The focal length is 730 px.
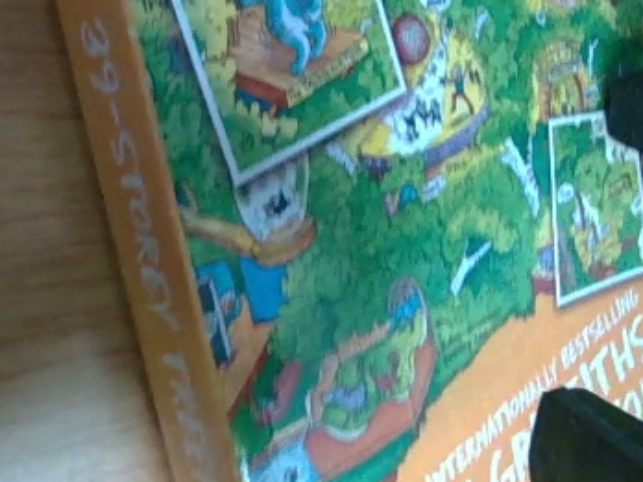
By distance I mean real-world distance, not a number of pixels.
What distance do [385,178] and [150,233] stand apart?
0.041 m

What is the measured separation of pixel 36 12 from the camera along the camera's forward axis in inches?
3.93

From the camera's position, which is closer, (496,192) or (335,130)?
(335,130)

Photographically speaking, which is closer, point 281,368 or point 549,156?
point 281,368

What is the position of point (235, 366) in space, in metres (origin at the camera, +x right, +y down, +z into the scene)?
(-0.012, 0.018, 0.104)

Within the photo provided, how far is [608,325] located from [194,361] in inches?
4.13

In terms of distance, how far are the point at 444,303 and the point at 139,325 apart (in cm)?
5.4

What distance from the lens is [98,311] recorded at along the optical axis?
11.2cm

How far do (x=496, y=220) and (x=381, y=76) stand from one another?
39mm

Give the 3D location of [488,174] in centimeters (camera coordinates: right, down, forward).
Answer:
(3.1, -1.3, 13.9)

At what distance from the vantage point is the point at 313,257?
112 mm

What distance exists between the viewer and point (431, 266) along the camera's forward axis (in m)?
0.130

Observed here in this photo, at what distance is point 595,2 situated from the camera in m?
0.157

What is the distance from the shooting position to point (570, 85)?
154 mm

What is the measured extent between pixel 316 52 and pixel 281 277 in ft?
0.113

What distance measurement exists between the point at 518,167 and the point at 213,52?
71 mm

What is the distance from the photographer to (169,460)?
123 mm

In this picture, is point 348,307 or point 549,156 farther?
point 549,156

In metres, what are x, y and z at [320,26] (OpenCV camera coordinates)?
(0.000, -0.033, 0.108)

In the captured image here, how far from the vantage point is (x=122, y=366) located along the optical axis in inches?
4.54

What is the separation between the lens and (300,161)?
0.108m
